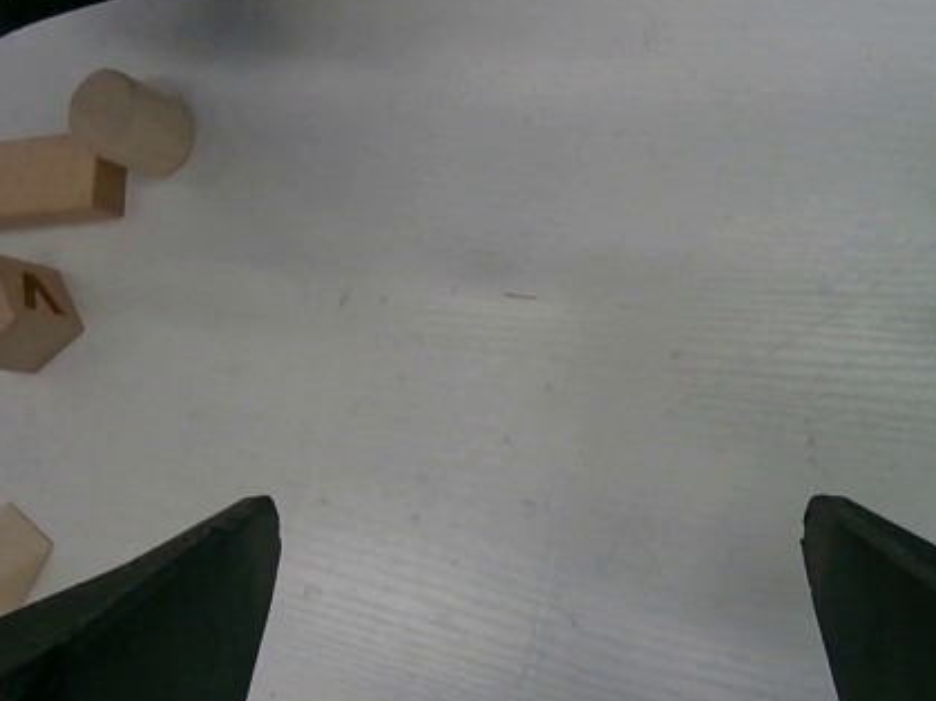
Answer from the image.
> Which way does the cylinder located at column 137, row 126 need to move, left or right, to be horizontally centred in the photo?
right
> Toward the cube located at column 7, row 311 in the image: is the cylinder located at column 137, row 126 moved up or down?
down
> Given a 5.7 cm finger opening, is the cylinder located at column 137, row 126 narrow enough? Write 1 for yes and 0 for no.
1
> If the camera stays put, does the cube located at column 7, row 311 need to go right or left to end up horizontally centred?
right
